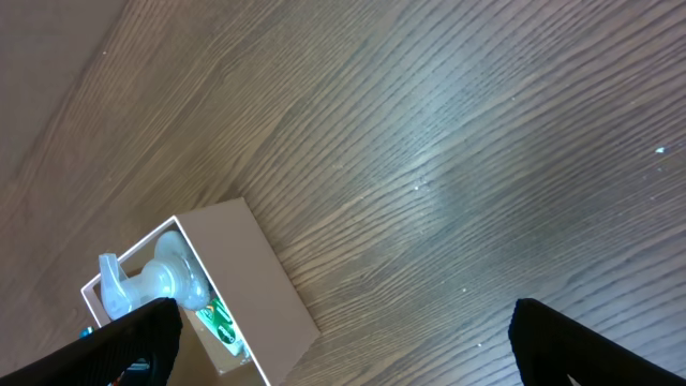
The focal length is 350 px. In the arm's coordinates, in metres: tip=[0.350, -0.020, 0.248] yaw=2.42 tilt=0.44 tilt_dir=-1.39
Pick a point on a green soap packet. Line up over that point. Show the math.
Green soap packet: at (215, 317)
Going straight down, the gripper lands at: (435, 188)
Offset right in the picture ≈ -0.254 m
Offset up in the picture ≈ -0.174 m
Picture right, in the arm's axes = (cos(yaw), sin(yaw)) = (cos(2.42), sin(2.42)) = (-0.751, 0.661)
Picture up, in the arm's axes = (-sin(yaw), cos(yaw)) = (-0.661, -0.751)
Move = offset right * picture right + offset up * picture up = -0.254 * (-0.751, 0.661) + (-0.174) * (-0.661, -0.751) = (0.306, -0.037) m
New position = tip + move = (0.350, -0.020) + (0.306, -0.037) = (0.656, -0.057) m
Distance to move = sqrt(0.306^2 + (-0.037)^2) = 0.308 m
Already lined up (within 0.02 m)? 0.308 >= 0.02, so no
